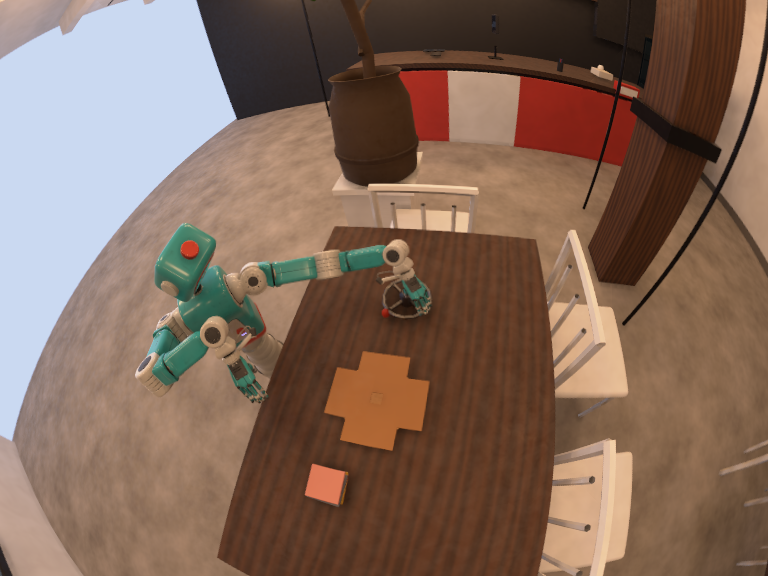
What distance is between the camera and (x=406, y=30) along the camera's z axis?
3.668 metres

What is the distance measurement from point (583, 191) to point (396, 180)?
7.033 ft

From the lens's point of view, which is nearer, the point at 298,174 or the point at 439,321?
the point at 439,321

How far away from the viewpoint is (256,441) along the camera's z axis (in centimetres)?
70.7

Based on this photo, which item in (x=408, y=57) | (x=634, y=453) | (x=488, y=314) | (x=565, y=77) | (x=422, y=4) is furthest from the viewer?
(x=422, y=4)

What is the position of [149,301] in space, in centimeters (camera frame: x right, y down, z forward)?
(-229.7, 13.2, 219.3)

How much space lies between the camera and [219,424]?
144.8 cm

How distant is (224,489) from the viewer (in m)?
1.195

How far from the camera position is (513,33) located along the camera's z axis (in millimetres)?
3251

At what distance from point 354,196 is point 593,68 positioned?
377.8cm

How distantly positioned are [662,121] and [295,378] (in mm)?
1987

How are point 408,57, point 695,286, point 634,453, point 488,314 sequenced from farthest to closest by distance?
1. point 408,57
2. point 695,286
3. point 634,453
4. point 488,314

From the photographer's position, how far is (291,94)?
5025mm

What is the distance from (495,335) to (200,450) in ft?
5.828

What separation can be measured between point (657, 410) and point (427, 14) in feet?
19.471

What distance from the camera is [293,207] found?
2.678m

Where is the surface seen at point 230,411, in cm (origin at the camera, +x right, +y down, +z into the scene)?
(-94.2, 75.8, 149.9)

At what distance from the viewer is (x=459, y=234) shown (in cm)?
110.6

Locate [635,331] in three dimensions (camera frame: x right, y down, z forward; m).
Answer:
(1.708, 0.295, 1.435)

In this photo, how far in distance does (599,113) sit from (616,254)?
2.183 meters

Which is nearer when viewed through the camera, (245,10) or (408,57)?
(408,57)

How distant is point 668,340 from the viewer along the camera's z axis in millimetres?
1327

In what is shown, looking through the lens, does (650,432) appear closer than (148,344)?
Yes
